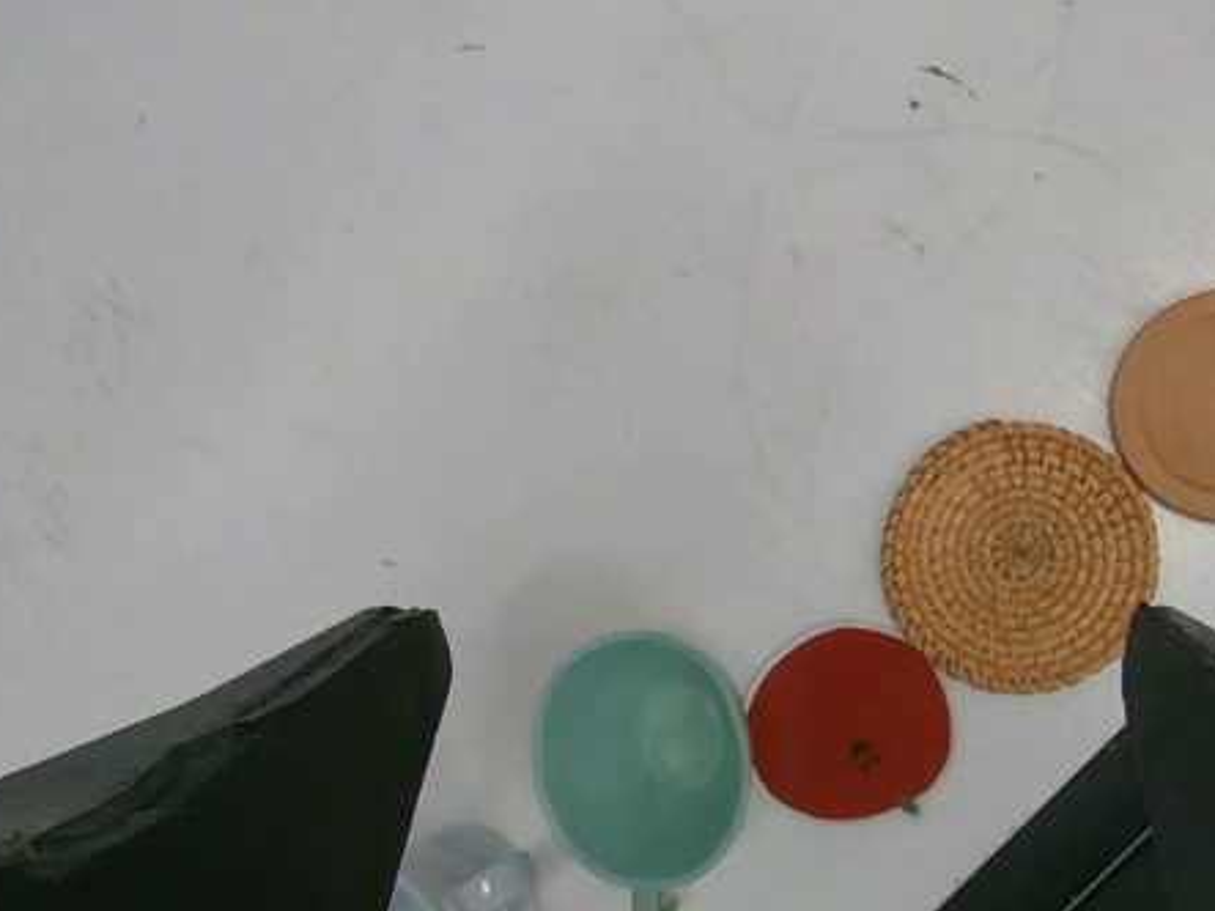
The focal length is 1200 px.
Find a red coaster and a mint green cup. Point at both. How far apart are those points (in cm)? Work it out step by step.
Red coaster: pixel (846, 714), depth ≈ 48.9 cm
Mint green cup: pixel (645, 777), depth ≈ 49.8 cm
Difference across the image ≈ 8.8 cm
Depth difference = 49.8 − 48.9 = 0.9 cm
Total distance = √(difference across the image² + depth difference²) = √(8.8² + 0.9²) = 8.8 cm
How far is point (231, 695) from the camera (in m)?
0.111
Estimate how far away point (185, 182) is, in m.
0.574
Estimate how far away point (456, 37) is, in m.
0.543
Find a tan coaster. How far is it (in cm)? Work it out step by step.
Position in the image: (1016, 530)
Edge pixels: (959, 675), (1078, 437)
Apparent size = √((1078 − 959)² + (675 − 437)²) = 266 px
Physical size ≈ 10.5 cm
Distance = focal length × physical size / apparent size = 1200 × 10.5 / 266 = 47.4 cm
